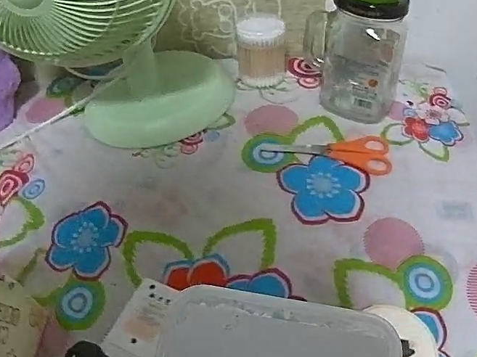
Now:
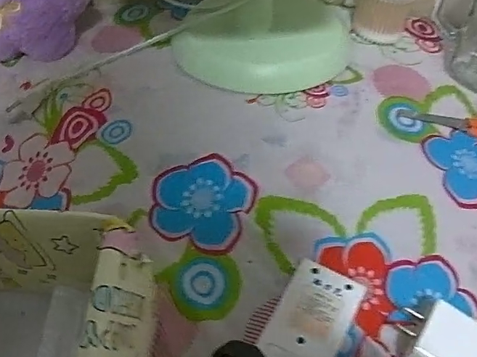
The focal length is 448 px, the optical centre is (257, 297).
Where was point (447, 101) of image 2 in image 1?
[314, 130]
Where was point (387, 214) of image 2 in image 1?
[232, 237]
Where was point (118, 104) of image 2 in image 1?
[37, 166]
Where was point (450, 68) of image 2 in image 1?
[323, 100]
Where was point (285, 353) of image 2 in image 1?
[120, 351]
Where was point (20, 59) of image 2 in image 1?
out of view
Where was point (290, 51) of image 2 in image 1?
[170, 108]
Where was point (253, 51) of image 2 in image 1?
[140, 112]
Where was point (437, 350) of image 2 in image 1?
hidden
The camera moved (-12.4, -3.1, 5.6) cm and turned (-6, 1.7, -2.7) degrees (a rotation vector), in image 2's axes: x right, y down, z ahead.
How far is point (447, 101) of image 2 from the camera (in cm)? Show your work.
Match in image 1: (314, 130)
Lens distortion: too large to triangulate
Estimated depth ≈ 36.6 cm
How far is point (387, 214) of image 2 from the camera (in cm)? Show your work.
Match in image 1: (232, 237)
Lens distortion: too large to triangulate
Estimated depth ≈ 31.3 cm
